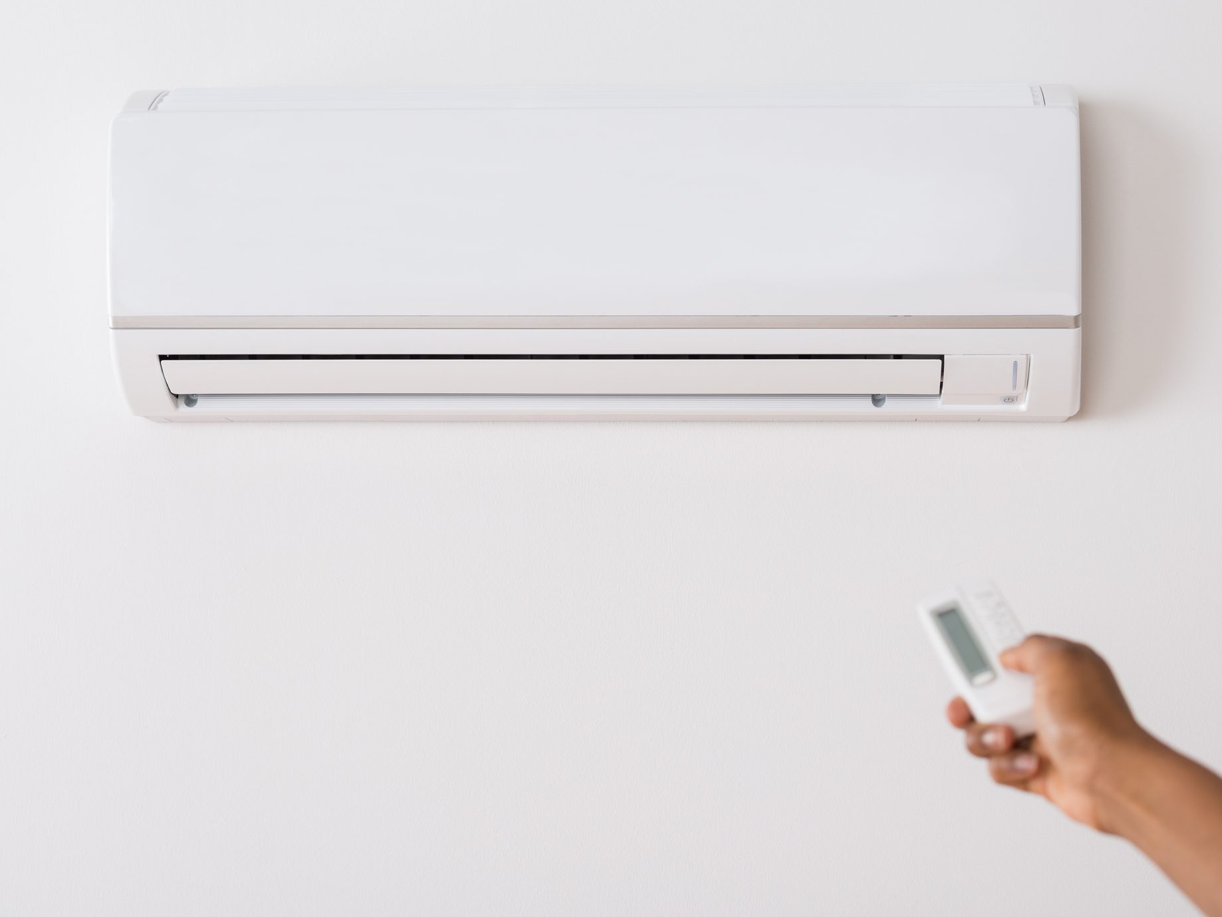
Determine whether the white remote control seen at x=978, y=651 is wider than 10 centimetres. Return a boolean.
false
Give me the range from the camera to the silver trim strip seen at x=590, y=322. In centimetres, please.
112.9 centimetres
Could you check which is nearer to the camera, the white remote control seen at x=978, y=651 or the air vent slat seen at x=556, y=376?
the white remote control
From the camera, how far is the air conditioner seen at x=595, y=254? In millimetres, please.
1120 millimetres
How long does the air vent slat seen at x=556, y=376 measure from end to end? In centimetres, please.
66.7 centimetres
